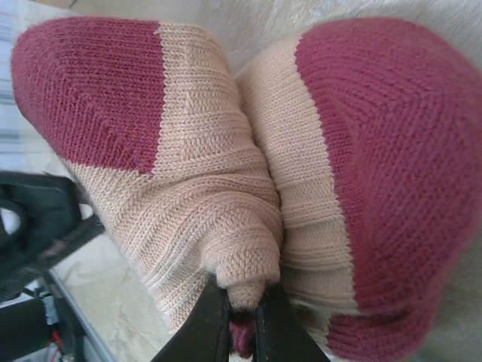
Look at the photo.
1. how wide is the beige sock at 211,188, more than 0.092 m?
No.
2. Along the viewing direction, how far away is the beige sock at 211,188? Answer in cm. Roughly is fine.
8
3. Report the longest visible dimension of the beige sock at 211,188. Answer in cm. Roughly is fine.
8
